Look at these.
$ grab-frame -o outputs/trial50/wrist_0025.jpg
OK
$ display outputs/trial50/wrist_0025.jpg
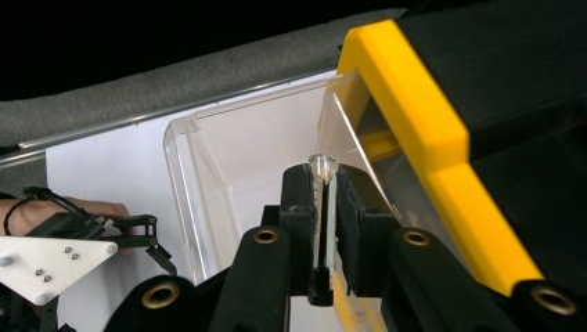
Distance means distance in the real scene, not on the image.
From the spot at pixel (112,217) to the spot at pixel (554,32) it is 0.363 m.
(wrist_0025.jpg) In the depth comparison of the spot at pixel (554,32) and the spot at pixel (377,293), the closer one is the spot at pixel (377,293).
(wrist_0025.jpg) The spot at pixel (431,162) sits 0.109 m from the camera.
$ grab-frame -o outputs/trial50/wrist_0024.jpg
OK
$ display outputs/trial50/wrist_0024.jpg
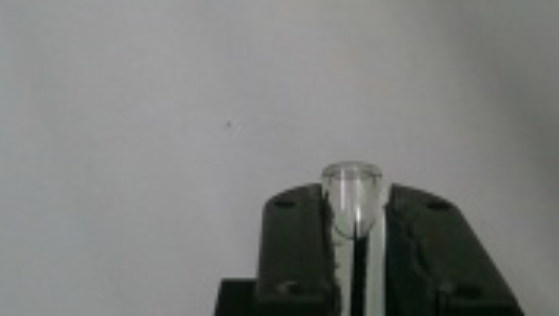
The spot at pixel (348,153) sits 0.158 m from the camera.
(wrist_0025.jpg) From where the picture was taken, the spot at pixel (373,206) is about 0.075 m away.
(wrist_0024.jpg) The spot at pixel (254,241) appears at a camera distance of 0.153 m.
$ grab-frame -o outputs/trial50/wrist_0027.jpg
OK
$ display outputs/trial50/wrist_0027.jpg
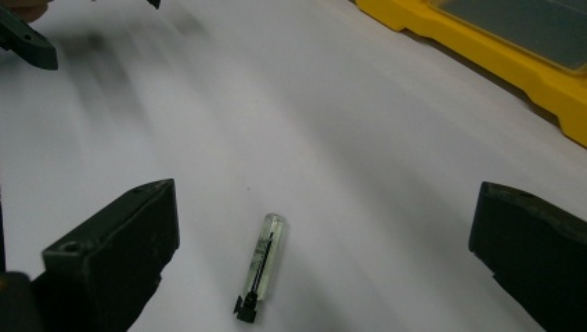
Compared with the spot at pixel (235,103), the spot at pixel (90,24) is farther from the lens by 0.088 m.
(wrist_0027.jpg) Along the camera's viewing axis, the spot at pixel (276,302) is 0.142 m out.
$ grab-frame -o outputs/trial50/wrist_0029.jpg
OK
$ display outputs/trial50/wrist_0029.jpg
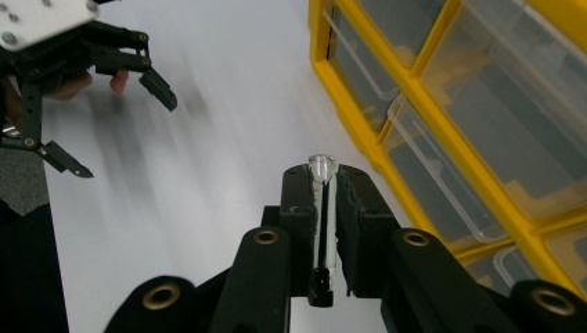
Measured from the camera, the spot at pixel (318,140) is 0.329 m away.
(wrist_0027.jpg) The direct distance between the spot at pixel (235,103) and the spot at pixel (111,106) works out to 0.100 m.
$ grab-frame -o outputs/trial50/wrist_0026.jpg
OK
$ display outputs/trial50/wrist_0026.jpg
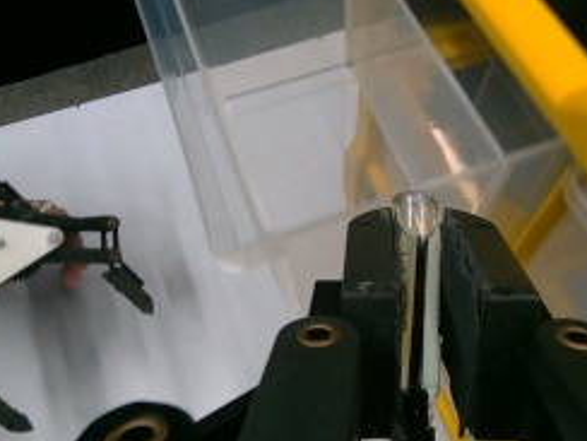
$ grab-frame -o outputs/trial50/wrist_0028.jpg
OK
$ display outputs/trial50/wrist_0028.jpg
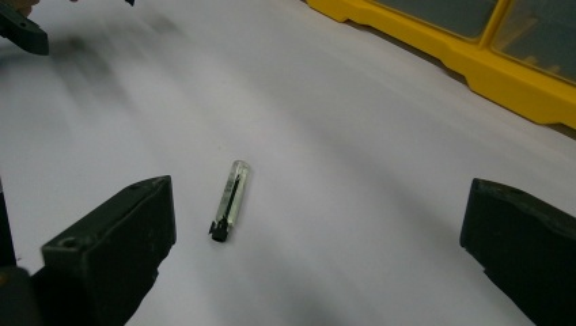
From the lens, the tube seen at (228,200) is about 0.177 m away.
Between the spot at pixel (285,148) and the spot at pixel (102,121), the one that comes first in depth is the spot at pixel (285,148).
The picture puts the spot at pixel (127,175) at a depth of 0.202 m.
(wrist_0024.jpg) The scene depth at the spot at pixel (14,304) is 0.153 m.
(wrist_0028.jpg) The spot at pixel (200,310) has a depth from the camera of 0.146 m.
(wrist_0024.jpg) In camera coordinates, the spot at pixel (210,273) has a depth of 0.151 m.
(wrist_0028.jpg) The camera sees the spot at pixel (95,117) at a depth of 0.242 m.
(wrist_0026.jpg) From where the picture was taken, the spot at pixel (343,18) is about 0.229 m away.
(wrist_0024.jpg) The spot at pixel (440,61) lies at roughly 0.165 m from the camera.
